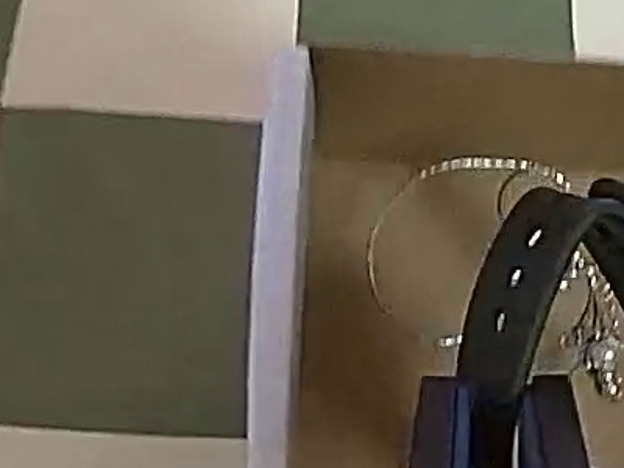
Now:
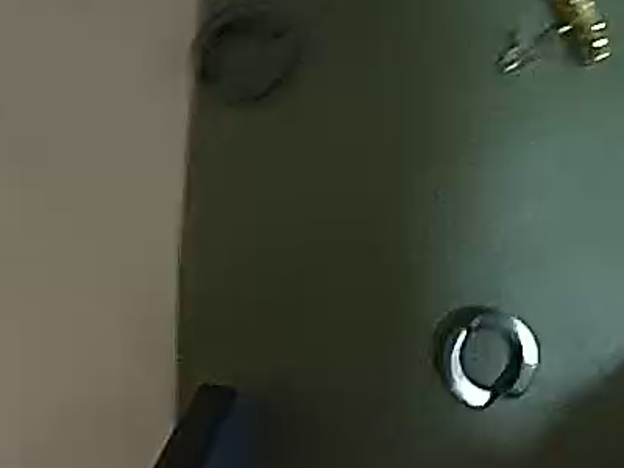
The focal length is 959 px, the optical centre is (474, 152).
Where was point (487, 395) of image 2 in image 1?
out of view
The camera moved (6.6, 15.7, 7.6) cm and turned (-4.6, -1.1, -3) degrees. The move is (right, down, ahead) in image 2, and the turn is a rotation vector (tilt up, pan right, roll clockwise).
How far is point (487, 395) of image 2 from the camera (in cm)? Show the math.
Same point in image 1: out of view, so can't triangulate
Estimated depth: about 13.0 cm
